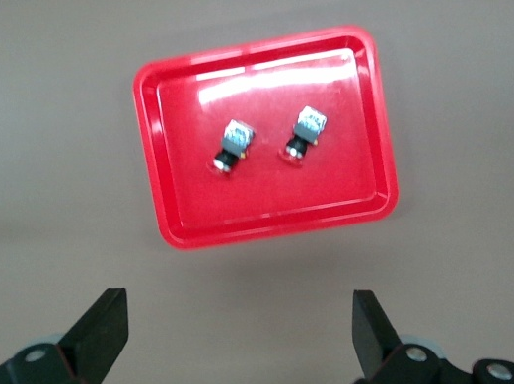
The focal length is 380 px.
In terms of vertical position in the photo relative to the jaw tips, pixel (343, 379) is further down.
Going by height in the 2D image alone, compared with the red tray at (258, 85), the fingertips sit lower.
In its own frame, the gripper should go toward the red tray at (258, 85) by 0.0 centimeters right and 12.6 centimeters up.
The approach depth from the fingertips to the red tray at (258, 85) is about 38.6 centimeters.
